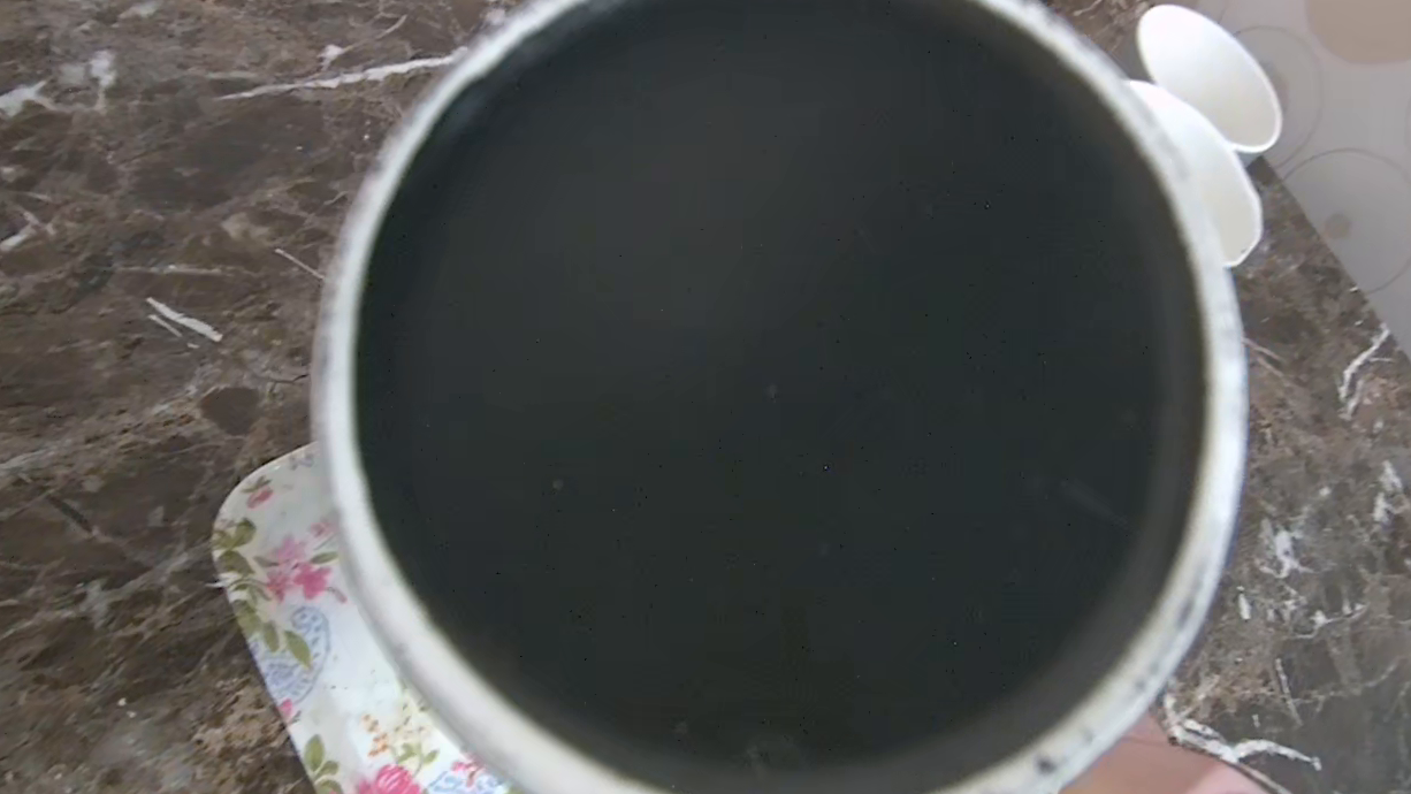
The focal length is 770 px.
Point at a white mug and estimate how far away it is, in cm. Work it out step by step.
Position in the image: (1198, 60)
Opposite edges: (1143, 16), (1280, 133)
Size in the image = sqrt((1280 - 1143)**2 + (133 - 16)**2) = 180 px
Real size ~ 8.3 cm
Depth = focal length * real size / size in the image = 770 * 8.3 / 180 = 35.5 cm
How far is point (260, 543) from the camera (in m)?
0.235
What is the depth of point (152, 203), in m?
0.275
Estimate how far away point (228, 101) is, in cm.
30.0
